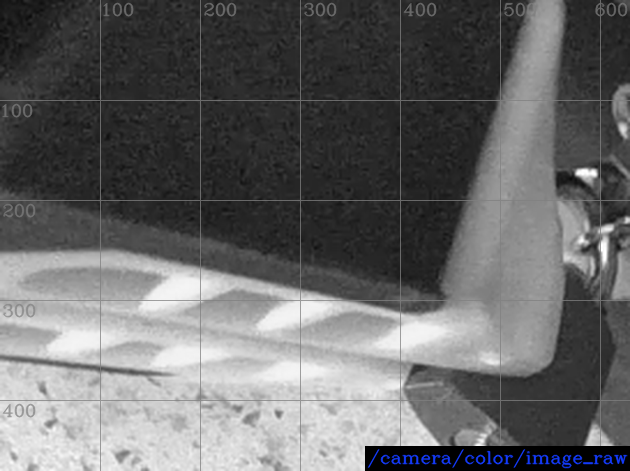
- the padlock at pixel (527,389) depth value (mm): 91
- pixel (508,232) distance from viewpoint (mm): 71
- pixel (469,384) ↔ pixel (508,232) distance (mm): 22
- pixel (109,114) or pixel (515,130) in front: pixel (109,114)
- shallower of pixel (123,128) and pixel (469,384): pixel (123,128)
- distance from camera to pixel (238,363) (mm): 95
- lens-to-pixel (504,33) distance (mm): 74
